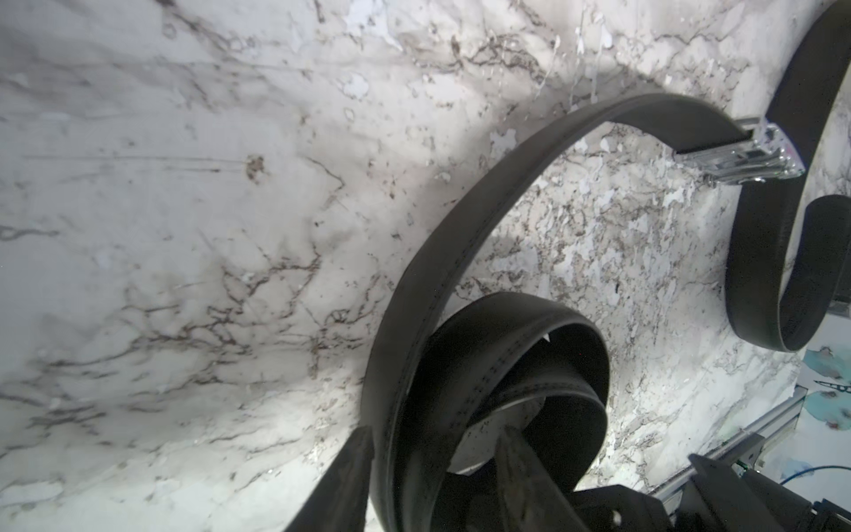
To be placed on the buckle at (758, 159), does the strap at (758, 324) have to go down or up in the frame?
up
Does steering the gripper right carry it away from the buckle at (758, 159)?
nope
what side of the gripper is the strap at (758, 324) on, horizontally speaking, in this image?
right
